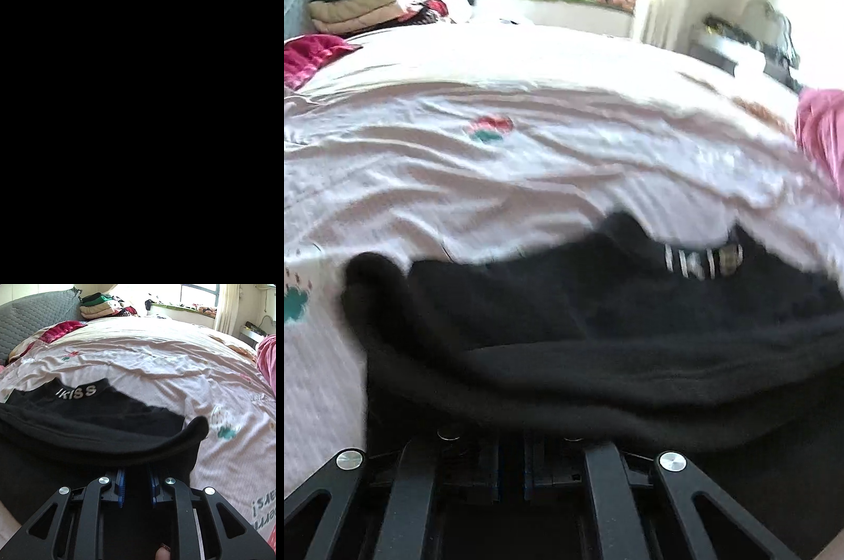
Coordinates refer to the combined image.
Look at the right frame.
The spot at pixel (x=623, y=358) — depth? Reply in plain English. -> Close to 14.7 cm.
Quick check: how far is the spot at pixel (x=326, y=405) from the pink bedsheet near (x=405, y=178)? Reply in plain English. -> roughly 19.1 cm
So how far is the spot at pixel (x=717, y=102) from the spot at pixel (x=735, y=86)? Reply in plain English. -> About 66.4 cm, straight-line.
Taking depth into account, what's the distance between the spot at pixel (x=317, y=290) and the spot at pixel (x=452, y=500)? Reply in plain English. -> Somewhere around 16.5 cm.
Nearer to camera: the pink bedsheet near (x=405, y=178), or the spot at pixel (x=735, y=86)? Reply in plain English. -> The pink bedsheet near (x=405, y=178), it seems.
